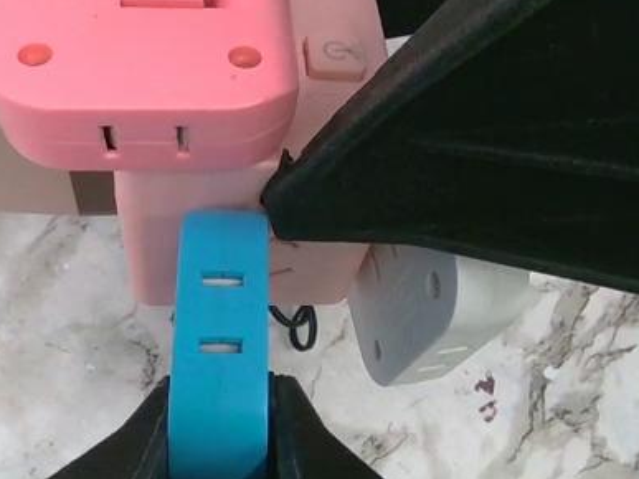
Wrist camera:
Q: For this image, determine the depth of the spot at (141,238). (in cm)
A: 13.8 cm
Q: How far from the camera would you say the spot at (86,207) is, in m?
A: 0.162 m
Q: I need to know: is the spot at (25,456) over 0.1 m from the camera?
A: yes
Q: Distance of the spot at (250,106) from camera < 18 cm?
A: yes
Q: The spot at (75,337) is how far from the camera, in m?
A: 0.230 m
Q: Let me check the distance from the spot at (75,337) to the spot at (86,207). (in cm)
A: 8.7 cm
